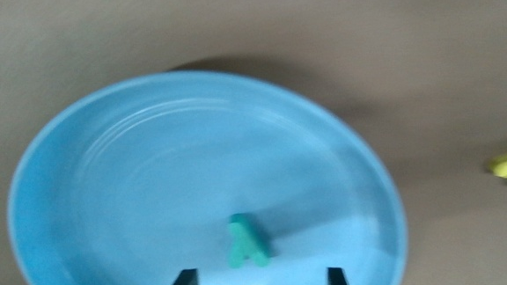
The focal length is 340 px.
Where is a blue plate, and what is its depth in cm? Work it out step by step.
Location: (132, 169)
Edges: (8, 216), (404, 216)
Size in the image = 404 - 8 = 396 px
Physical size ≈ 18.8 cm
Distance from the camera = focal length × physical size / size in the image = 340 × 18.8 / 396 = 16.1 cm
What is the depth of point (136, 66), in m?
0.155
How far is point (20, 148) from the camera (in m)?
0.173
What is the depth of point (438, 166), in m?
0.178
